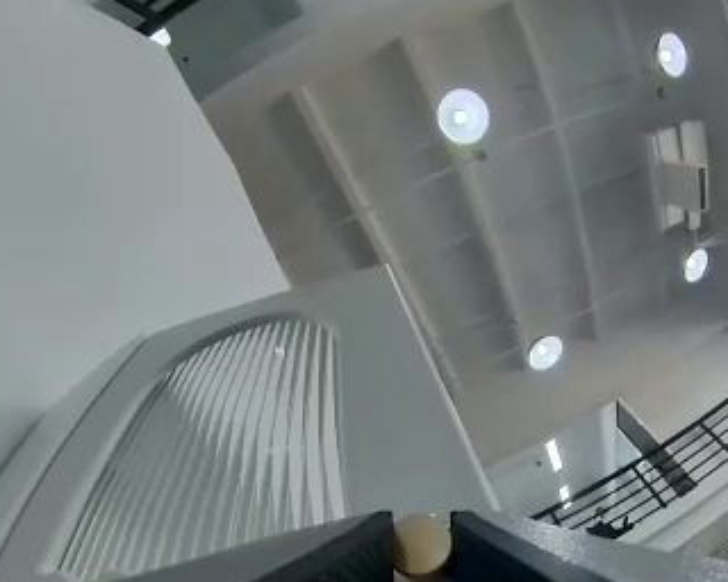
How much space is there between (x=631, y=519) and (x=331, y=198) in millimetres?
6013

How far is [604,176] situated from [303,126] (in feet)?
13.225

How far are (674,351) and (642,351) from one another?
24.28 inches

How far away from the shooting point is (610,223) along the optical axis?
436.3 centimetres

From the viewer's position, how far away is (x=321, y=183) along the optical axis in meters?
4.441

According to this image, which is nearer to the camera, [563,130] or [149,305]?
[149,305]

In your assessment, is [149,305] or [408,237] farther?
[408,237]

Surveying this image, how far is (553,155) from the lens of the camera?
161.88 inches

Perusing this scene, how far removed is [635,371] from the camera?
4758 millimetres

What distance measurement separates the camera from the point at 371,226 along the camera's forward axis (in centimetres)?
461.3

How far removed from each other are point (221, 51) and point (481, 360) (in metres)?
5.331

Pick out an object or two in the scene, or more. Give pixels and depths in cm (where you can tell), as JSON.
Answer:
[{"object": "small pale round knob", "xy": [422, 546], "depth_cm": 8.7}, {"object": "ribbed panel", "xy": [205, 446]}]

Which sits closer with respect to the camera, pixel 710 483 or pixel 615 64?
pixel 710 483

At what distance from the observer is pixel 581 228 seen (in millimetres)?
4463

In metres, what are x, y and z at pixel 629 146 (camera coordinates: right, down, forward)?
(3.543, -2.162, 3.837)

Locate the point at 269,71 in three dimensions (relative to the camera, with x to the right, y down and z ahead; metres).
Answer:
(-0.935, -2.109, 3.100)

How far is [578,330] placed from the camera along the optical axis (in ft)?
16.987

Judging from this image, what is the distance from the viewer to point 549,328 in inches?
203.29
